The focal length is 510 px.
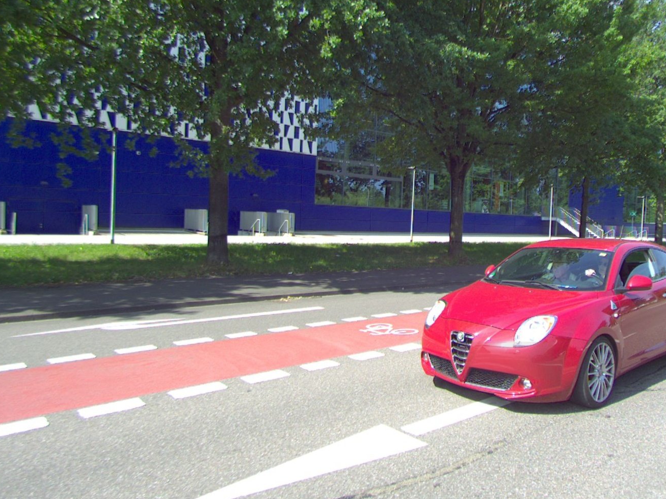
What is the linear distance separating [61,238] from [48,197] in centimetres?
501

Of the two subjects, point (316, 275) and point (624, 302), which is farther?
point (316, 275)

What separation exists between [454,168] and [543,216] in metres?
31.7

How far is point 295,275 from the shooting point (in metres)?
14.4

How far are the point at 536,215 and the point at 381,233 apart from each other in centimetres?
2009

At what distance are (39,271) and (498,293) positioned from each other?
38.3ft

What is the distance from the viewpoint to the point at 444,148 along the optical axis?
18.6 metres

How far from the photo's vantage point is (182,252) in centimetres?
1780

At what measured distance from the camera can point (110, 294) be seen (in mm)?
10463

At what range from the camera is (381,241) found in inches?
1069

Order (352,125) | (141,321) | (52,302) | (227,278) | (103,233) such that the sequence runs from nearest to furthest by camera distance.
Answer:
(141,321)
(52,302)
(227,278)
(352,125)
(103,233)

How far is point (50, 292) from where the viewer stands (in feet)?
34.4

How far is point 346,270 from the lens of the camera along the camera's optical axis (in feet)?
52.9

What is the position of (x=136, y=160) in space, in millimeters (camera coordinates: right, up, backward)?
(-9890, 4363, -26297)

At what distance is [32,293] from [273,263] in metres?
6.75

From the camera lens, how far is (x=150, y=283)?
39.6 feet

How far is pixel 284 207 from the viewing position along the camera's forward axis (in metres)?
31.3

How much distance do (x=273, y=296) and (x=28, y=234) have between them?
14915 mm

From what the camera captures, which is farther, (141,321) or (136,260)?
(136,260)

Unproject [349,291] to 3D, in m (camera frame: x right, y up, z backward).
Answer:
(0.42, -0.96, -12.17)

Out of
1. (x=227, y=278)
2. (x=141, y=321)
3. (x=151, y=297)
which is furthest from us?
(x=227, y=278)

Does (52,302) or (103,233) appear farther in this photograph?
(103,233)

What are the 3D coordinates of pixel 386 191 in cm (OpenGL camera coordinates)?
(583, 600, -5413)
